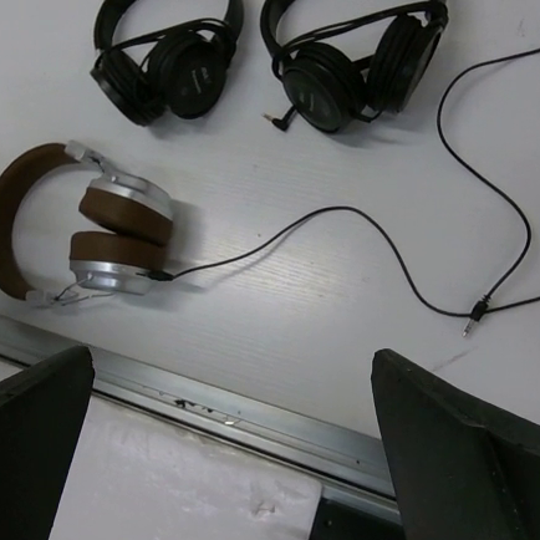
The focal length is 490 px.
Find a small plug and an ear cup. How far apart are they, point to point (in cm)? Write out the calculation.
Small plug: at (482, 305), depth ~ 35.8 cm
Ear cup: at (186, 71), depth ~ 40.4 cm
Gap in the image plane ~ 29.6 cm
Depth gap = 40.4 - 35.8 = 4.6 cm
Distance = sqrt(gap in the image plane**2 + depth gap**2) = sqrt(29.6**2 + 4.6**2) = 30.0 cm
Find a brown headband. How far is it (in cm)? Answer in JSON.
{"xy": [36, 162], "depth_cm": 48.4}
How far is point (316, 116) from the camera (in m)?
0.392
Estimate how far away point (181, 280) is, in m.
0.444
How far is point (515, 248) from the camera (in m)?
0.361
